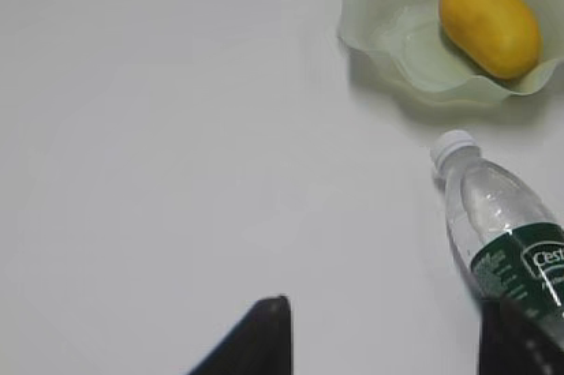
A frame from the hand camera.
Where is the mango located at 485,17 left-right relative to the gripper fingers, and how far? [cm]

8.5 cm right

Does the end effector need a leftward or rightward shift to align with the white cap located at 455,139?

Right

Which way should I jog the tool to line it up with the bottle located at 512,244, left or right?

Right

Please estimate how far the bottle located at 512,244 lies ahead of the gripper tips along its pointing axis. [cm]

23.5 cm

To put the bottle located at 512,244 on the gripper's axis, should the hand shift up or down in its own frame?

Down

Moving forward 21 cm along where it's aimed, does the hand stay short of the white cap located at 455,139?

Yes

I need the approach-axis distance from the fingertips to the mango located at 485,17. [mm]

428 mm

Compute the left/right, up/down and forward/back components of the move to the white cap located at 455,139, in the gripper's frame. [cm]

5.3 cm right / 7.2 cm down / 32.5 cm forward

